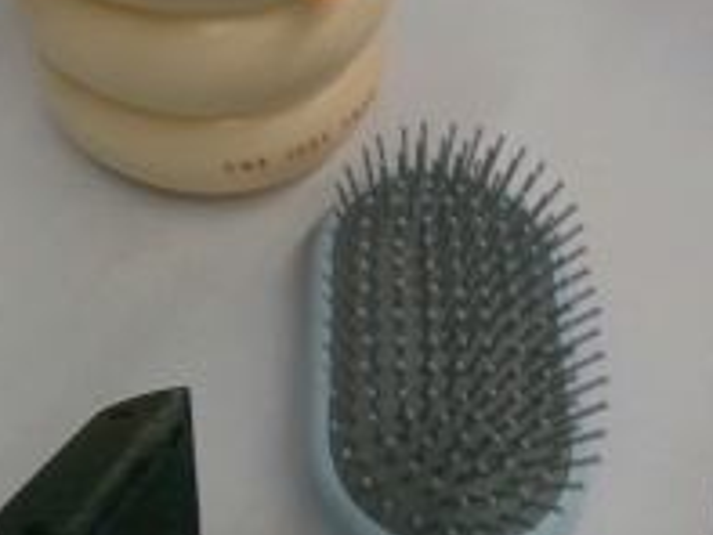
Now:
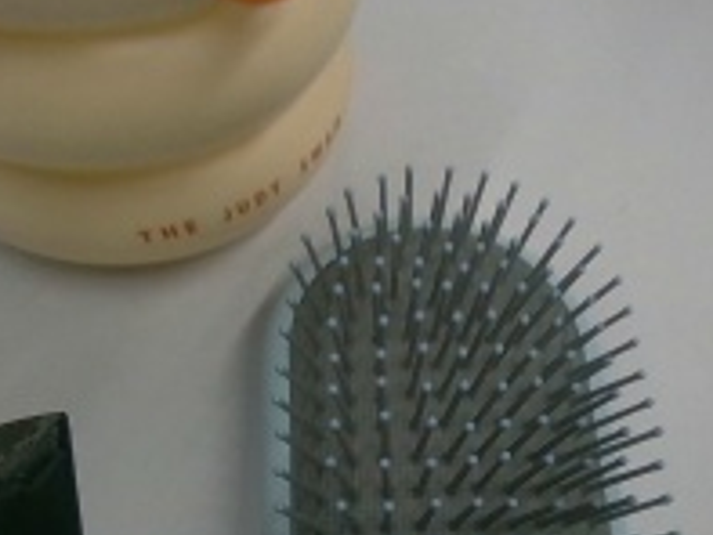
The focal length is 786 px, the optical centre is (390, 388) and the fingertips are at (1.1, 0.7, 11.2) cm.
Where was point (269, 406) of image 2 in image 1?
[315, 302]
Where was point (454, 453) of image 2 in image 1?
[450, 337]
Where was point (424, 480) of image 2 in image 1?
[428, 352]
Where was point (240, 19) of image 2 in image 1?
[309, 7]
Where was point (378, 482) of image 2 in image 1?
[394, 356]
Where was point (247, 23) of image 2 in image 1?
[314, 10]
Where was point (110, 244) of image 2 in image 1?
[202, 174]
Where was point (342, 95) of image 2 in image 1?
[377, 69]
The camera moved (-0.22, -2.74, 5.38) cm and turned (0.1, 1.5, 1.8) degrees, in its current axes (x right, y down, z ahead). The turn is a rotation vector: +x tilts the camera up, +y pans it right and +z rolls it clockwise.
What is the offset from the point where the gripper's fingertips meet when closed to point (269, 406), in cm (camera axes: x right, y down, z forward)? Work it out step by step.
Same point in image 1: (315, 302)
Lens distortion: small
Without the rotation = (315, 302) rotated by (-0.1, -1.5, -1.8) degrees = (292, 306)
Shift in y = 306 − 406 = -100 px
Pixels from centre = 306 − 388 = -82 px
Depth = (focal length × move down − pixels from centre × move ahead) ÷ shift = (786 × (-2.74) − (-82) × 5.38) ÷ (-100) = (-2153.64 − (-441.16)) ÷ (-100) = -1712.48 ÷ (-100) = 17.1 cm
Right of the camera = (x − centre x) × depth ÷ focal length = (269 − 390) × 17.1 ÷ 786 = -2.6 cm
Down from the camera = (y − centre y) × depth ÷ focal length = (406 − 388) × 17.1 ÷ 786 = 0.4 cm
From the fingertips = (right, down, depth) − fingertips = (-2.6, 0.4, 17.1) − (1.1, 0.7, 11.2) = (-3.7, -0.3, 5.9) cm
Between the fingers? no
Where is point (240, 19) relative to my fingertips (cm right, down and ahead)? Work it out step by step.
Same point in image 1: (309, 7)
Lens distortion: small
Without the rotation = (309, 7) rotated by (-0.1, -1.5, -1.8) degrees = (276, 11)
Shift in x = 276 − 240 = 36 px
Pixels from centre = 276 − 390 = -114 px
Depth = (focal length × move right − pixels from centre × move ahead) ÷ shift = (786 × (-0.22) − (-114) × 5.38) ÷ 36 = (-172.92 − (-613.32)) ÷ 36 = 440.4 ÷ 36 = 12.2 cm
Right of the camera = (x − centre x) × depth ÷ focal length = (240 − 390) × 12.2 ÷ 786 = -2.3 cm
Down from the camera = (y − centre y) × depth ÷ focal length = (19 − 388) × 12.2 ÷ 786 = -5.7 cm
From the fingertips = (right, down, depth) − fingertips = (-2.3, -5.7, 12.2) − (1.1, 0.7, 11.2) = (-3.4, -6.4, 1.0) cm
Between the fingers? no
